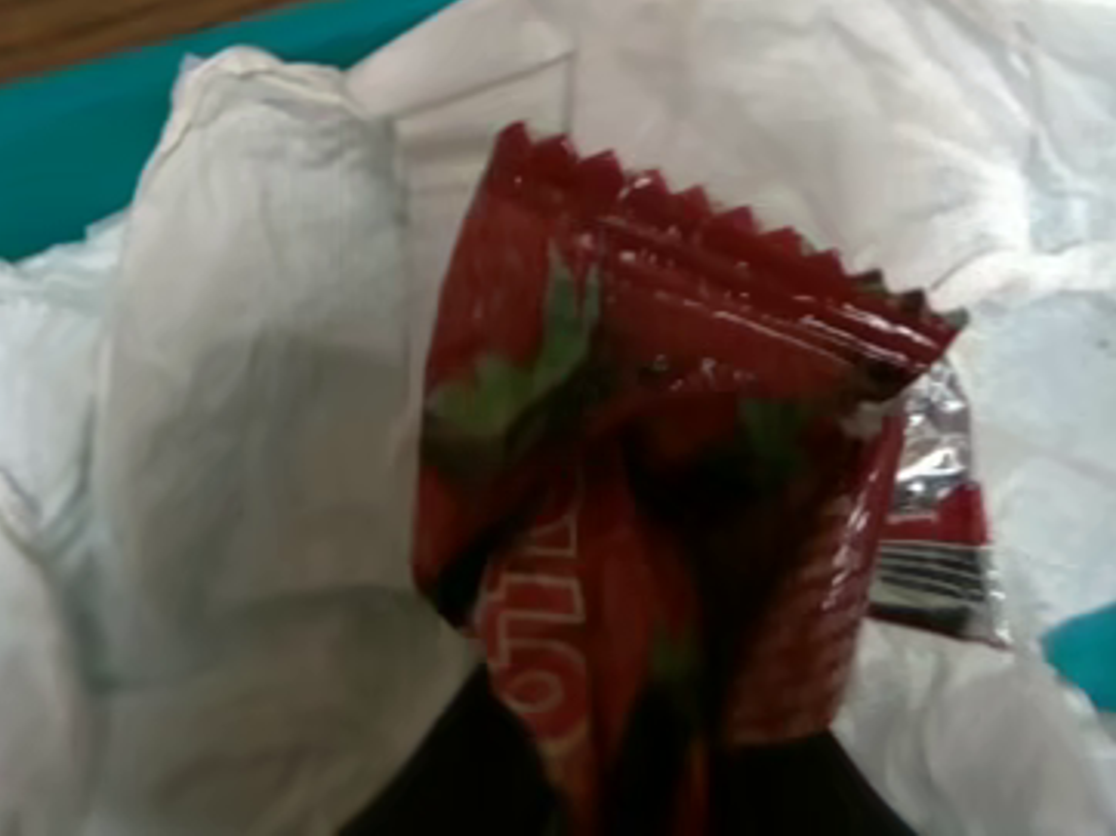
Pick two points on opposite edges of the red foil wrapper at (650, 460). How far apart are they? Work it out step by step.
Physical size ~ 4.2 cm
Edges: (552, 779), (729, 210)
Apparent size = sqrt((729 - 552)**2 + (779 - 210)**2) = 596 px
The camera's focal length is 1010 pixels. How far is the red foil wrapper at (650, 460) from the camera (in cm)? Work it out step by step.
Distance from the camera = focal length * physical size / apparent size = 1010 * 4.2 / 596 = 7.1 cm
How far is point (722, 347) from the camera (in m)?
0.076
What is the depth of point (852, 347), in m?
0.076
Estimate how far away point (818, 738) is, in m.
0.065
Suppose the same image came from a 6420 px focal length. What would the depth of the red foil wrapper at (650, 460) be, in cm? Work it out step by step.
Distance from the camera = focal length * physical size / apparent size = 6420 * 4.2 / 596 = 45.2 cm
